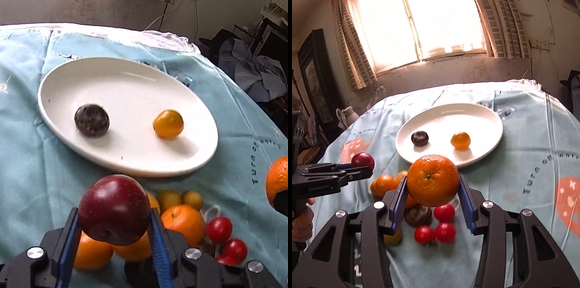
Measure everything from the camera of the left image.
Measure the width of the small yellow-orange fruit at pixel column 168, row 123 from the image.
4.2 cm, roughly.
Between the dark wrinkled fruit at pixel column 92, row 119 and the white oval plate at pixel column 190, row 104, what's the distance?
They're about 18.4 cm apart.
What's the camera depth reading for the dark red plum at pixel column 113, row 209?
9.9 cm or so.
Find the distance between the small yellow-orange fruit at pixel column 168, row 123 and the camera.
Around 26.5 cm.
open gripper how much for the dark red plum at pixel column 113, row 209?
About 3.7 cm, judging by the image.
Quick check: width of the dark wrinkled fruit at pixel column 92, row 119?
About 4.1 cm, judging by the image.
